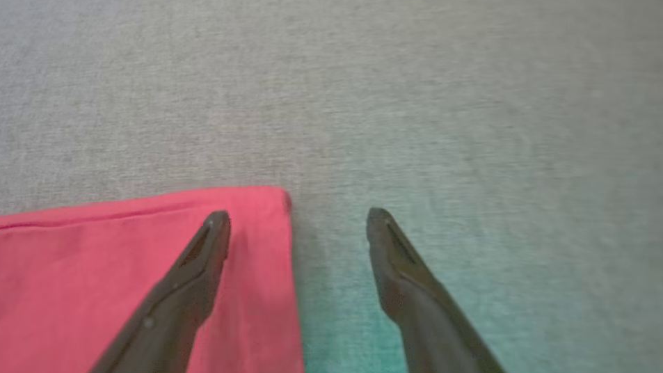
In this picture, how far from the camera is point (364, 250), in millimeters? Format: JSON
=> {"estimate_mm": 126}
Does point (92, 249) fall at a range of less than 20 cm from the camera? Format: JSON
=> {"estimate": true}
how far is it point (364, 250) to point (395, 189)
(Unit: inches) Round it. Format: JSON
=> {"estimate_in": 1}
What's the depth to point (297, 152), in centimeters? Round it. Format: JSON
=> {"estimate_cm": 14}
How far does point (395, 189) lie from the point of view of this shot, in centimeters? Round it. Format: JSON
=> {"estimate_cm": 14}
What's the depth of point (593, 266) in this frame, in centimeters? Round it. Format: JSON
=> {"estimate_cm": 13}
